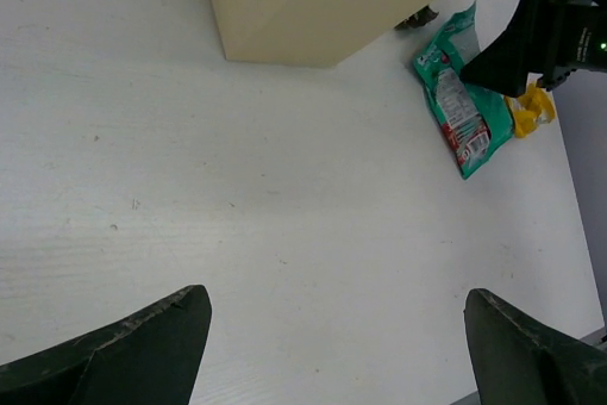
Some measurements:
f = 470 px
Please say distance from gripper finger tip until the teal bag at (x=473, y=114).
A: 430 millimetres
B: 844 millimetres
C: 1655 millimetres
A: 430 millimetres
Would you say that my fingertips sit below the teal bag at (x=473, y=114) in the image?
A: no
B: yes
B: yes
